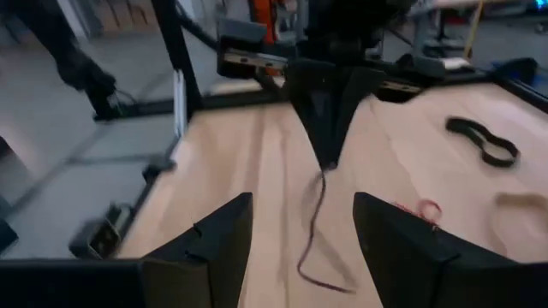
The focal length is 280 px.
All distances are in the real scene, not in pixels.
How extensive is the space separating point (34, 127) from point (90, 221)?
3.33 m

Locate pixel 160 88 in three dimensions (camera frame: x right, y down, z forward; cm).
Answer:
(-131.6, -76.9, 316.4)

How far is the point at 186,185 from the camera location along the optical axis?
0.47 meters

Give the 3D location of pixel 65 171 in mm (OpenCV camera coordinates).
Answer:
(-1582, 121, 2067)

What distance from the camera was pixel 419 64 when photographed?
0.721 ft

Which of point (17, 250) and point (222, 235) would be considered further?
point (17, 250)

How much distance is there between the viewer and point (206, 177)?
1.563 feet

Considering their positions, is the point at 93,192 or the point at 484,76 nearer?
the point at 484,76

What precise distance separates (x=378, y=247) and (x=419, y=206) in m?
0.33

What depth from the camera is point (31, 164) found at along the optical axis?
2213 mm

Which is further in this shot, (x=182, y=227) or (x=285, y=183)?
(x=285, y=183)

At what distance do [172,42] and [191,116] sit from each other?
0.17 meters

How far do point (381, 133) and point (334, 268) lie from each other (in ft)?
0.97

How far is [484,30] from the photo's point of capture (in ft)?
11.44

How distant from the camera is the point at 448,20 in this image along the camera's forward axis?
3.20 meters

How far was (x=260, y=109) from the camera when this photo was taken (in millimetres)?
671

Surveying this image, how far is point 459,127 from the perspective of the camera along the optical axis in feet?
1.61

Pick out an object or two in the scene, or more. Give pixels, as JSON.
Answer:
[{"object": "black band", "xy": [482, 141]}]
